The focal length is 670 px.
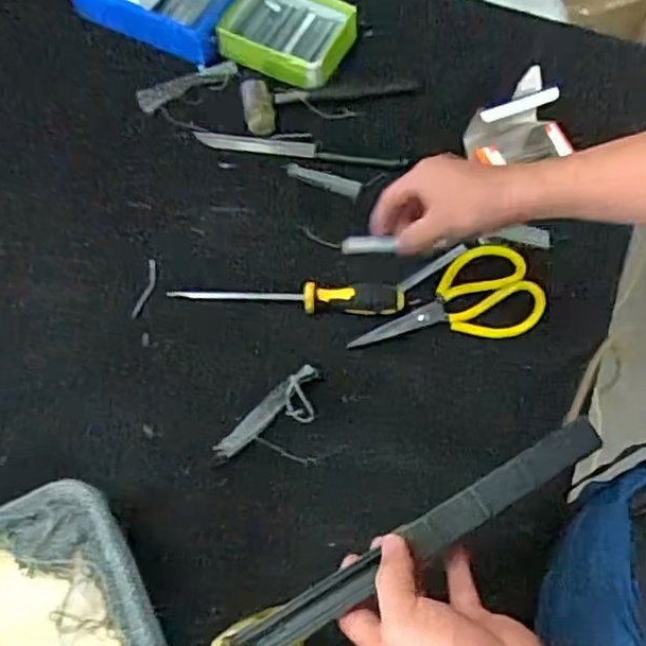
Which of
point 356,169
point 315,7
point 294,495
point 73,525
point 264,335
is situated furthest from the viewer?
point 315,7

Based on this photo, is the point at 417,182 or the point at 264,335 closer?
the point at 417,182

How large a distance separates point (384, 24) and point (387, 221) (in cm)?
39.2

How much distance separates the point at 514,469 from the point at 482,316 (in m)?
0.276

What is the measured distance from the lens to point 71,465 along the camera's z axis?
659 millimetres

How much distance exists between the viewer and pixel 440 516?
45.2 cm

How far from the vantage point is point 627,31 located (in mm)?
1186

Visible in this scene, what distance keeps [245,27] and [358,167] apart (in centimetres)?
26.3

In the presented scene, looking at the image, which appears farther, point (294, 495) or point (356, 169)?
point (356, 169)

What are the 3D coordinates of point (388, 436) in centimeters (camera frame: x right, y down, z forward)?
(6.8, 11.6, 67.1)

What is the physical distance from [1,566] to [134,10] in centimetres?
66.3

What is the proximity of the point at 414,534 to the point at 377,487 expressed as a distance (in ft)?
0.661

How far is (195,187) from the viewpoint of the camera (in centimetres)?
80.4

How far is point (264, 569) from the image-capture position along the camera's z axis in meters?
0.623

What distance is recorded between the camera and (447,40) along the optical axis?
90.0cm

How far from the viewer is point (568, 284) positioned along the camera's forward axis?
2.486 feet

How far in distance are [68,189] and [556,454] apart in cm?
60.8

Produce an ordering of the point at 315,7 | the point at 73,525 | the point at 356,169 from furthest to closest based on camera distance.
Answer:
the point at 315,7 → the point at 356,169 → the point at 73,525

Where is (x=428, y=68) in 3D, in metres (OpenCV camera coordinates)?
(0.136, -0.319, 0.878)

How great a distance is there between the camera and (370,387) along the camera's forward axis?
27.06 inches

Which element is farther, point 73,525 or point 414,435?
point 414,435

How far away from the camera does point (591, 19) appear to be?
1.167 meters

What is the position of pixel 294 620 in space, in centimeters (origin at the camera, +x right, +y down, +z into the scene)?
(-1.9, 19.9, 43.4)
